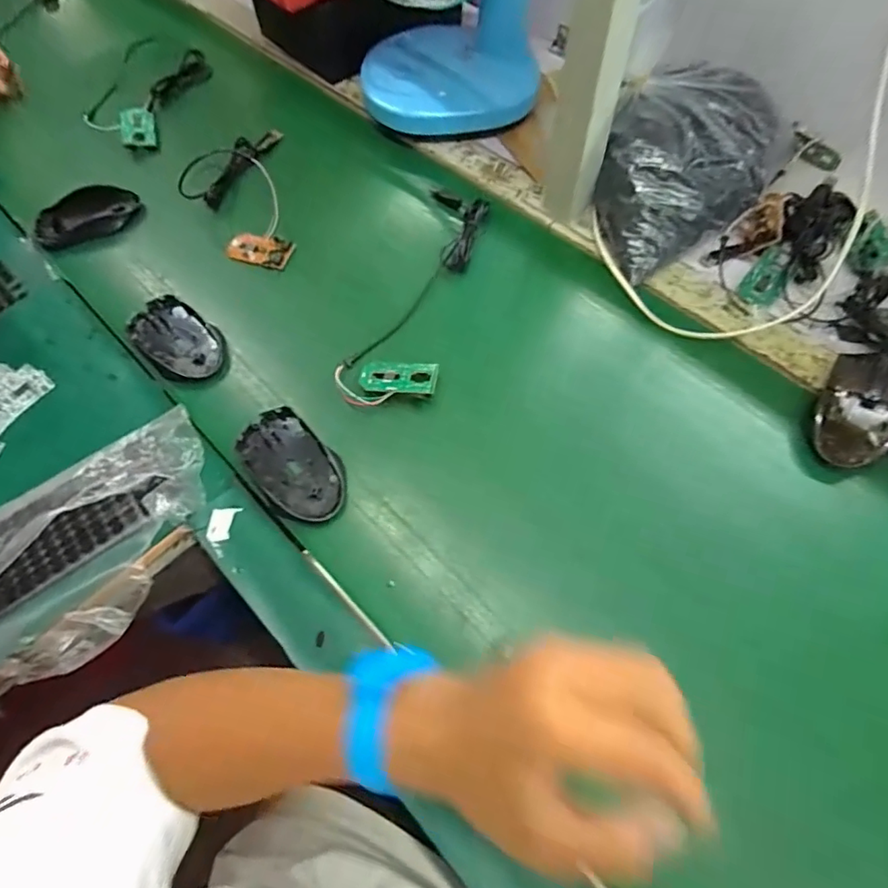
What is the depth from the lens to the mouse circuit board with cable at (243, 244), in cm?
59.1
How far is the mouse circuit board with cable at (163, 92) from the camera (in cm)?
70.1
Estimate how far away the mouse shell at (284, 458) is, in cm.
43.9
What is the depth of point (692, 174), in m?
0.478
